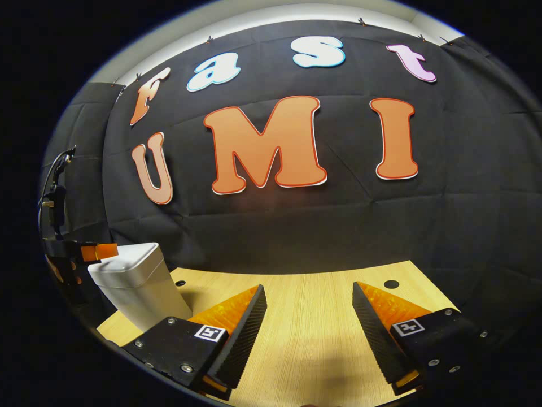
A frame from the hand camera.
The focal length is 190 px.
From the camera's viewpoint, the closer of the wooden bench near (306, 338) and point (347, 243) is the wooden bench near (306, 338).
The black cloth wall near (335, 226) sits 549 millimeters from the camera.
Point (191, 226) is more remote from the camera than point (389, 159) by 208 millimeters.
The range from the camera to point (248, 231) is 615 millimeters.
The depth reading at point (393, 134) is 432 millimeters.
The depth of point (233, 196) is 588 millimeters.
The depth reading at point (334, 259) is 587 millimeters.
